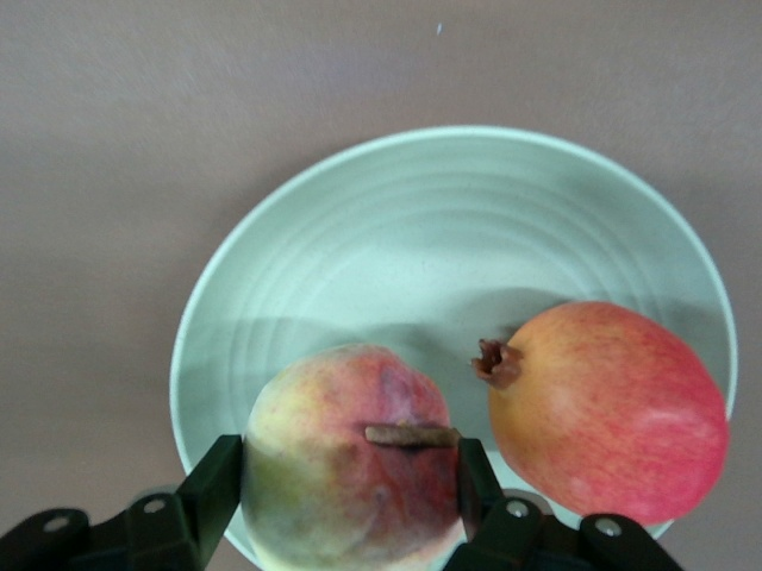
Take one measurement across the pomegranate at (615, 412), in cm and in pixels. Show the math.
Actual size ≈ 7.3 cm
Edge pixels: (500, 451), (713, 380)
Size in pixels = √((713 − 500)² + (451 − 380)²) = 225 px
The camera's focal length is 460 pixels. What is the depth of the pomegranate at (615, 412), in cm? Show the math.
Depth = focal length × actual size / size in pixels = 460 × 7.3 / 225 = 14.9 cm
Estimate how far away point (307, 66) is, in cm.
17.1
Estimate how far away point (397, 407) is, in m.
0.14
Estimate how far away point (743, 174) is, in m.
0.19
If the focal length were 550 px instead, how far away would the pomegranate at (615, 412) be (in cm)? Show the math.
Depth = focal length × actual size / size in pixels = 550 × 7.3 / 225 = 17.8 cm
